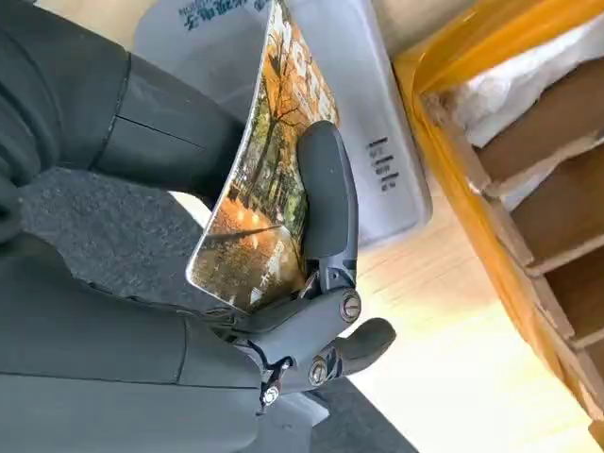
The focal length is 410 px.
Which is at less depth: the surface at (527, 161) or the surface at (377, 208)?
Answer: The surface at (527, 161)
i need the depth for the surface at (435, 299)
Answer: 9.4in
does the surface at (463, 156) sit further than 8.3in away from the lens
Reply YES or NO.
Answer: NO
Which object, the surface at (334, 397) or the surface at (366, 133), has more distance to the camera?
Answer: The surface at (334, 397)
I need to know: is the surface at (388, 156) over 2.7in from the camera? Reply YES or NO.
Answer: YES
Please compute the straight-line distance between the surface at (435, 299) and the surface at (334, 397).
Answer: 51.9in
